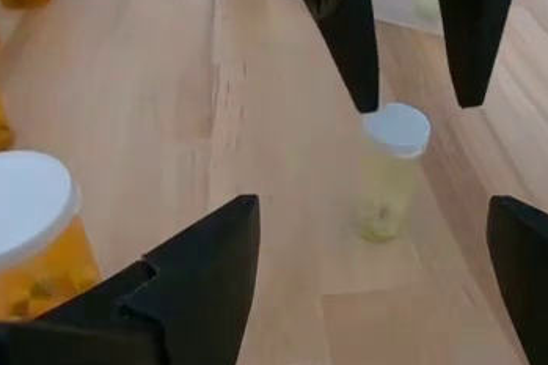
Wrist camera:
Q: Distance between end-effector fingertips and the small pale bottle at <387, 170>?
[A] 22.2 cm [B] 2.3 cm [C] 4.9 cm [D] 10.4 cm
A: D
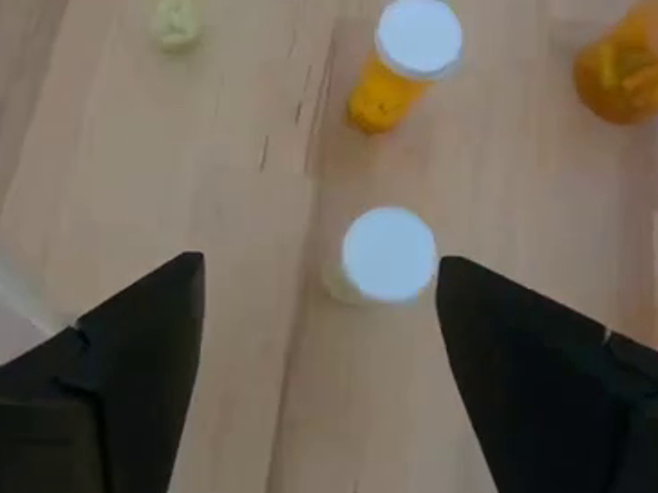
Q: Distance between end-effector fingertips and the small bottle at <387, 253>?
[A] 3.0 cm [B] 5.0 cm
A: B
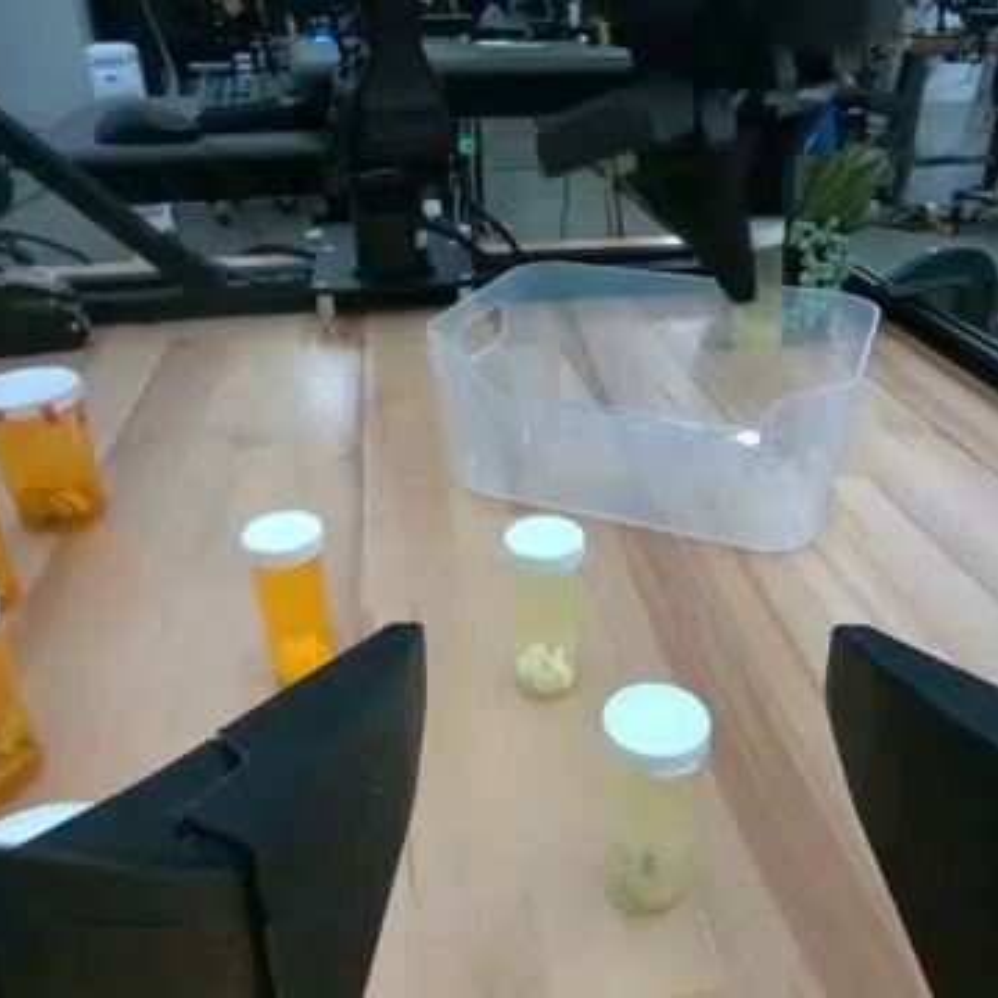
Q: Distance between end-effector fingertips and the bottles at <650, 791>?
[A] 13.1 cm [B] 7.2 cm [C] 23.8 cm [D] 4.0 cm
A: A
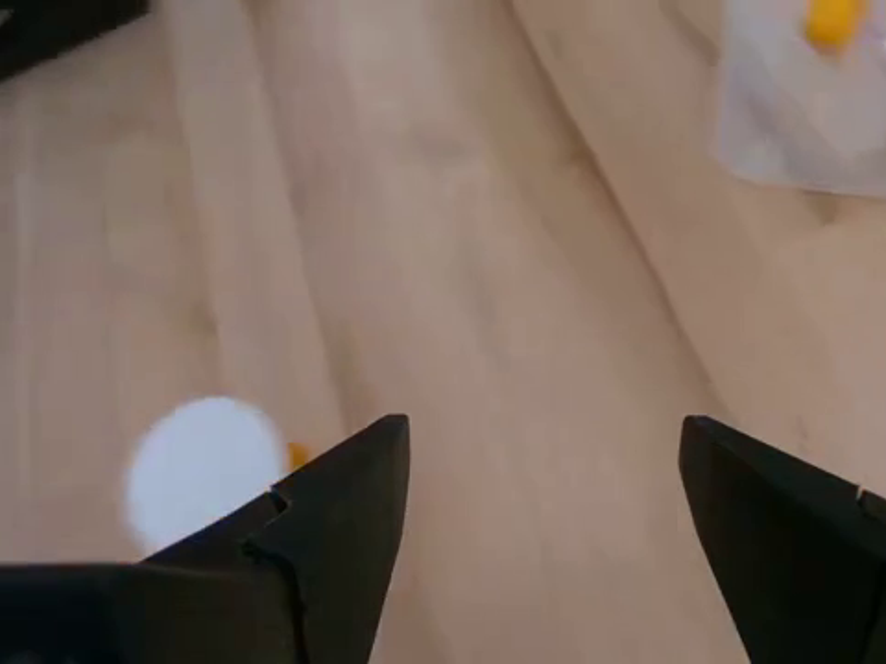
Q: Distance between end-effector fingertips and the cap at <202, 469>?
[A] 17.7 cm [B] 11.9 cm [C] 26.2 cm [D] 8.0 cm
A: B
